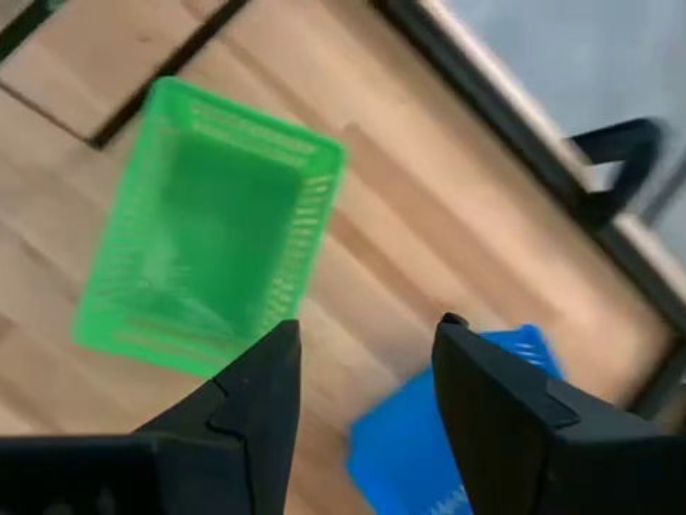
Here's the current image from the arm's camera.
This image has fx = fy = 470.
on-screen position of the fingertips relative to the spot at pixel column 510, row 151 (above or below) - Below.
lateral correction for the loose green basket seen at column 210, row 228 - Left.
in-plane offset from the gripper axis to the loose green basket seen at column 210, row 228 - Left by 9cm and down by 4cm.
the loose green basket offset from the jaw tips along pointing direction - 21cm.
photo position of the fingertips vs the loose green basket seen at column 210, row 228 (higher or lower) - Lower.
